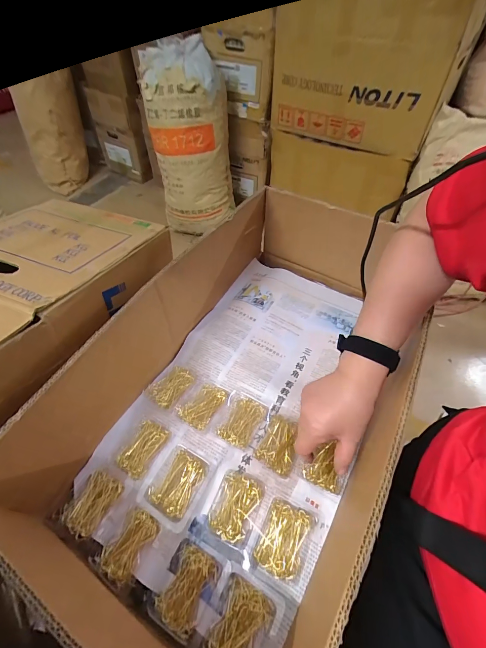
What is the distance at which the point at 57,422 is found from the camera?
0.332 m

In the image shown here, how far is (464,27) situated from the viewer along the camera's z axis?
0.876 m

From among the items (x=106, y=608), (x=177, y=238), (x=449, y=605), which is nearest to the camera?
(x=449, y=605)

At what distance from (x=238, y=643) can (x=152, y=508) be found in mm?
161

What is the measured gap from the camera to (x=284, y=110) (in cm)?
130.0

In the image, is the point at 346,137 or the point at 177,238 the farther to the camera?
the point at 177,238

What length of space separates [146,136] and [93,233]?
5.534 feet

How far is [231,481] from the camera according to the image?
40.1 cm

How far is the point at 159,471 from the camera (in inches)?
16.14

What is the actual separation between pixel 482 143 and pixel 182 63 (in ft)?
3.826

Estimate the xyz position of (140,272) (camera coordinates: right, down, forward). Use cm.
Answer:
(-20.2, -10.3, 59.3)

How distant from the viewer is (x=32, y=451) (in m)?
0.318

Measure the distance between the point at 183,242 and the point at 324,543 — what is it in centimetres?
159.4

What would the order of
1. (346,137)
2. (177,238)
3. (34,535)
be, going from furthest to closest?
(177,238), (346,137), (34,535)

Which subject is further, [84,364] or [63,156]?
[63,156]

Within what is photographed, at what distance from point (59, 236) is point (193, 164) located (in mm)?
963

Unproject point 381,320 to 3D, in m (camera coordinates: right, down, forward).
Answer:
(0.154, -0.004, 0.335)

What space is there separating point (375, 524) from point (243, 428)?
21.7 centimetres

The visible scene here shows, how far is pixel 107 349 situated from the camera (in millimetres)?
361

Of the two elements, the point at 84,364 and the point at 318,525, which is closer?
the point at 84,364

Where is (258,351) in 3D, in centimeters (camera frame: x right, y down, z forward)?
(2.8, 4.8, 53.3)

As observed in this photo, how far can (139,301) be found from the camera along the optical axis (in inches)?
15.53

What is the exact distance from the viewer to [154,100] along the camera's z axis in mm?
1249
